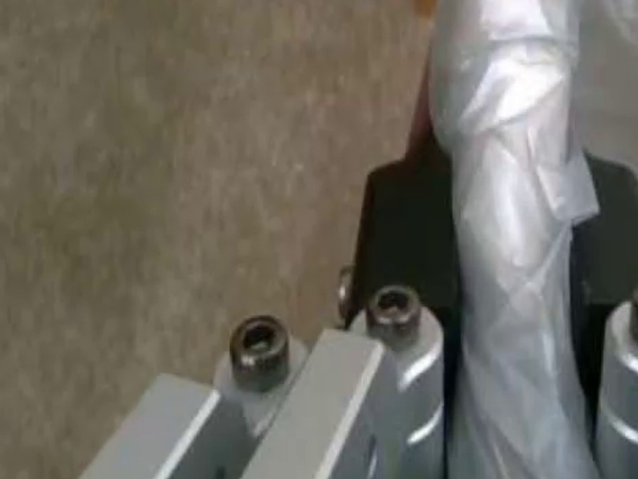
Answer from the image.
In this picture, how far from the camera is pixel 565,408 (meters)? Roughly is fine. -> About 0.09 m.
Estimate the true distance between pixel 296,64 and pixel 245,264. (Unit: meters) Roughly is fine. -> I get 0.11 m.
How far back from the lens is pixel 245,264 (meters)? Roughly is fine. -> Close to 0.38 m.
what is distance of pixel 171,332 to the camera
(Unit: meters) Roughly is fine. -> Depth: 0.36 m.
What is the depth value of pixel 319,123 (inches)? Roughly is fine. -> It's roughly 17 in from the lens.
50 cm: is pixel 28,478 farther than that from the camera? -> no
